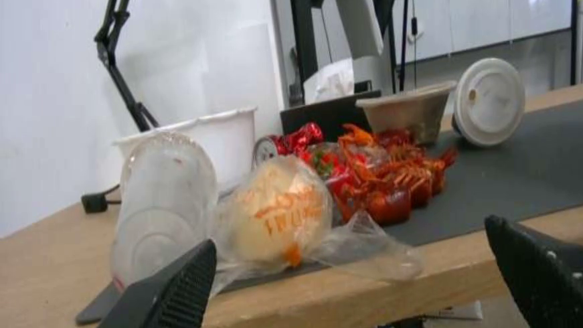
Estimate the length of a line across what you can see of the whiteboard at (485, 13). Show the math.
Real size ~ 132.6 cm
Opposite edges: (408, 13), (570, 13)
Size in the image = 570 - 408 = 162 px
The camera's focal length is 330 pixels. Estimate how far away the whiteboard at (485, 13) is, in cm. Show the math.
Distance from the camera = focal length * real size / size in the image = 330 * 132.6 / 162 = 270.1 cm
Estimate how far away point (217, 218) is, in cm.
23.9
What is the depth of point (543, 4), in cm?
254.9
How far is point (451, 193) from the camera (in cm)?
31.9
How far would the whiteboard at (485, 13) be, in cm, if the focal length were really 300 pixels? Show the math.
Distance from the camera = focal length * real size / size in the image = 300 * 132.6 / 162 = 245.6 cm
